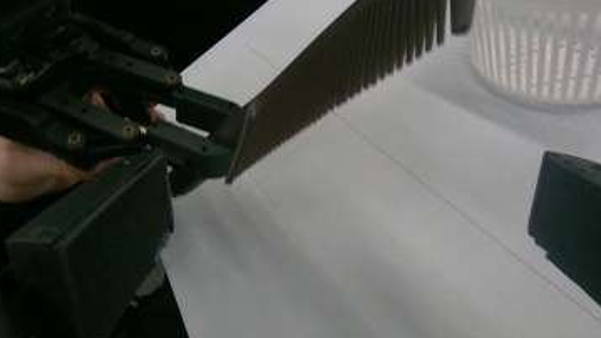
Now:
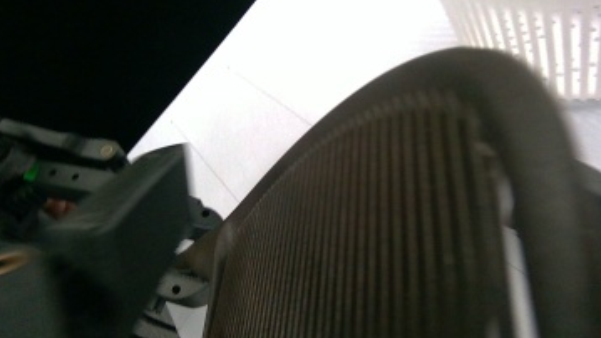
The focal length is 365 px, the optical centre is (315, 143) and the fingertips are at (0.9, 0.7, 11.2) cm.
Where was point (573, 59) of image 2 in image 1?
[557, 72]
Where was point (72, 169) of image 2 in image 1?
[128, 58]
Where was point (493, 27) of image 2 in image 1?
[498, 39]
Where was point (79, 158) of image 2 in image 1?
[134, 51]
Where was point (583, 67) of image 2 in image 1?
[564, 79]
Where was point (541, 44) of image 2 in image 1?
[534, 57]
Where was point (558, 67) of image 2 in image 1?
[545, 77]
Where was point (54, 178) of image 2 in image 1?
[113, 61]
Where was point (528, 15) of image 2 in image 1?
[528, 33]
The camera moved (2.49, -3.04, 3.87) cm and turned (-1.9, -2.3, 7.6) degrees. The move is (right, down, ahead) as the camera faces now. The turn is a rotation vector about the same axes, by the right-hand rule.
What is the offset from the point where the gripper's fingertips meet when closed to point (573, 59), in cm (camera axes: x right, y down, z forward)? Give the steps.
Match in image 1: (557, 72)
Lens distortion: small
Without the rotation = (557, 72) rotated by (1.9, 2.3, -7.6) degrees = (568, 24)
Disparity in y = 24 − 59 = -35 px
Pixels from centre = 24 − 143 = -119 px
Depth = (focal length × move down − pixels from centre × move ahead) ÷ disparity = (365 × (-3.04) − (-119) × 3.87) ÷ (-35) = (-1109.6 − (-460.53)) ÷ (-35) = -649.07 ÷ (-35) = 18.5 cm
Right of the camera = (x − centre x) × depth ÷ focal length = (573 − 315) × 18.5 ÷ 365 = 13.1 cm
Down from the camera = (y − centre y) × depth ÷ focal length = (59 − 143) × 18.5 ÷ 365 = -4.3 cm
From the fingertips = (right, down, depth) − fingertips = (13.1, -4.3, 18.5) − (0.9, 0.7, 11.2) = (12.2, -5.0, 7.3) cm
Between the fingers? no
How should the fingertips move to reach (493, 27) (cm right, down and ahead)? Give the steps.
Match in image 1: (498, 39)
Lens distortion: small
Without the rotation = (498, 39) rotated by (1.9, 2.3, -7.6) degrees = (502, -2)
Disparity in y = -2 − 27 = -29 px
Pixels from centre = -2 − 143 = -145 px
Depth = (focal length × move down − pixels from centre × move ahead) ÷ disparity = (365 × (-3.04) − (-145) × 3.87) ÷ (-29) = (-1109.6 − (-561.15)) ÷ (-29) = -548.45 ÷ (-29) = 18.9 cm
Right of the camera = (x − centre x) × depth ÷ focal length = (493 − 315) × 18.9 ÷ 365 = 9.2 cm
Down from the camera = (y − centre y) × depth ÷ focal length = (27 − 143) × 18.9 ÷ 365 = -6.0 cm
From the fingertips = (right, down, depth) − fingertips = (9.2, -6.0, 18.9) − (0.9, 0.7, 11.2) = (8.3, -6.7, 7.7) cm
Between the fingers? no
